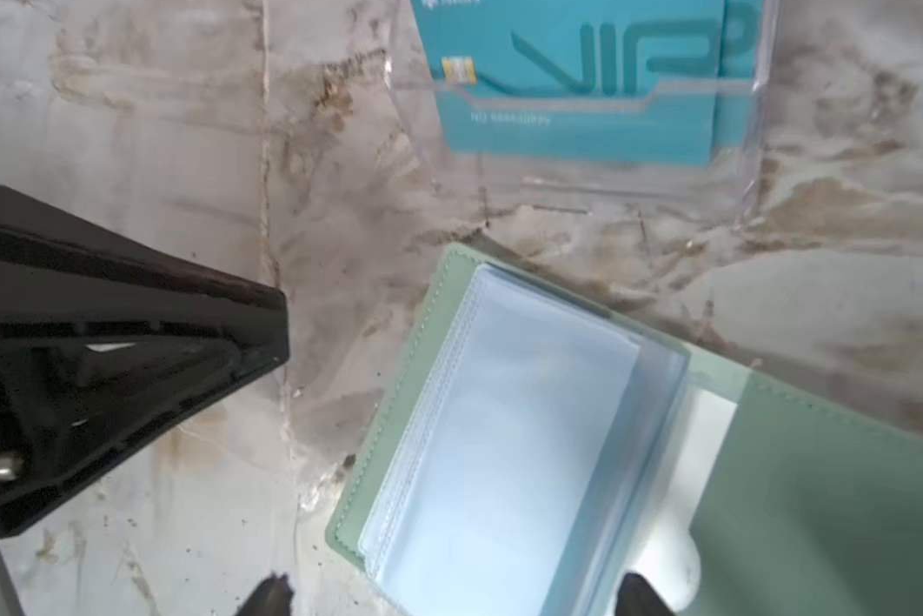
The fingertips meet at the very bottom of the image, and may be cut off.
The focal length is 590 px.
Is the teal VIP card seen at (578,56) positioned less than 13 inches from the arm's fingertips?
yes
